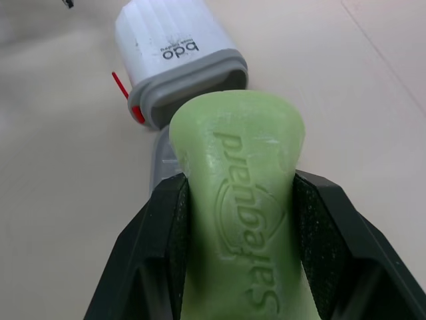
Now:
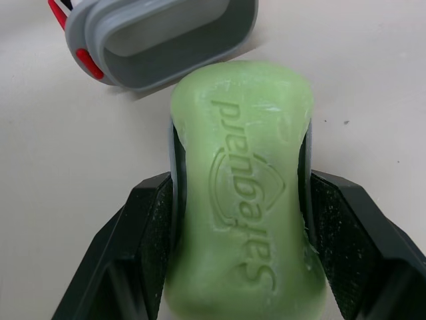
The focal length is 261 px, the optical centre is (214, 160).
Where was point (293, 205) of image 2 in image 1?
moved
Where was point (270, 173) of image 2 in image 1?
moved
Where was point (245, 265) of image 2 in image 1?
moved
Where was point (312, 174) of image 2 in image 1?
on the gripper
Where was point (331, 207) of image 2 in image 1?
on the gripper
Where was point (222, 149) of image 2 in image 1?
moved
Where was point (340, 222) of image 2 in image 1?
on the gripper
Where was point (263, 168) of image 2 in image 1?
moved
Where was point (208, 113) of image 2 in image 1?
moved
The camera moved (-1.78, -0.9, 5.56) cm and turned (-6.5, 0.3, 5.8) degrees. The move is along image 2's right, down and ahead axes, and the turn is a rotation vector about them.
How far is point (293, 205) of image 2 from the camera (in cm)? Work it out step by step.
Same point in image 1: it moved, so can't triangulate
Depth by eye ≈ 7.7 cm
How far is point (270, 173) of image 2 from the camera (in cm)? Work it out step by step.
Same point in image 1: it moved, so can't triangulate
Depth by eye ≈ 7.7 cm
